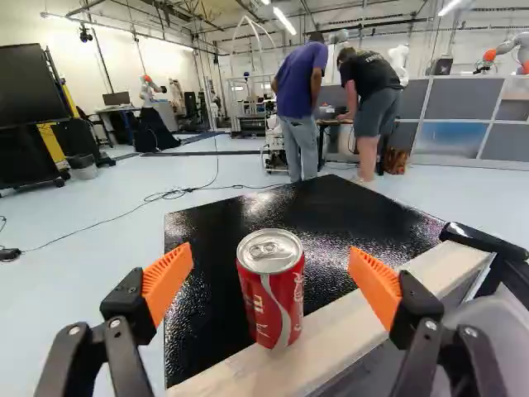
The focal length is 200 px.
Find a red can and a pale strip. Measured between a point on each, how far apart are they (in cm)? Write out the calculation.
Red can: pixel (273, 303), depth ≈ 15.4 cm
Pale strip: pixel (331, 343), depth ≈ 19.0 cm
Difference across the image ≈ 8.0 cm
Depth difference = 19.0 − 15.4 = 3.6 cm
Distance = √(difference across the image² + depth difference²) = √(8.0² + 3.6²) = 8.8 cm
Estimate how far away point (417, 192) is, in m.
2.33
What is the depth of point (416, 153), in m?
3.09
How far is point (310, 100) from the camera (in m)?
1.86
